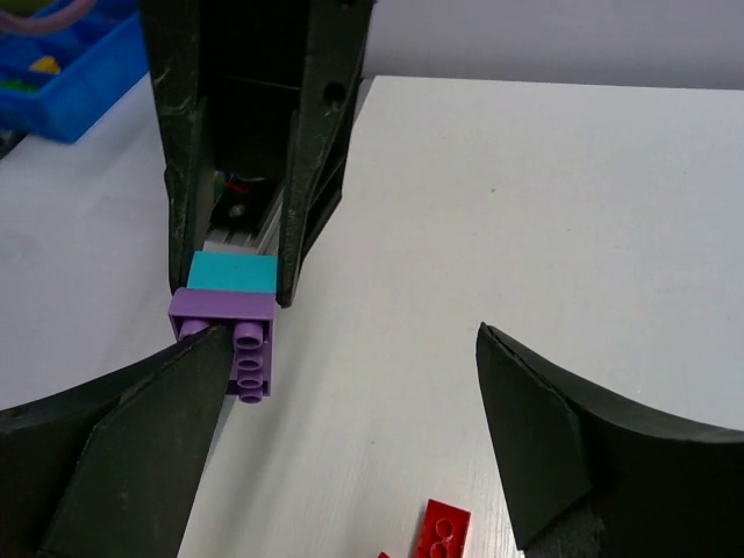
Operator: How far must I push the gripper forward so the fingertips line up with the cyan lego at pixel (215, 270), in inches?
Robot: Looks like 1.1 inches.
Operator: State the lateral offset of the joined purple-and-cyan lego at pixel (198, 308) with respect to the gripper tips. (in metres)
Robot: Approximately 0.048 metres to the left.
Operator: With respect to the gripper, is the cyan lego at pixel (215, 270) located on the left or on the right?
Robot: Going by the photo, left.
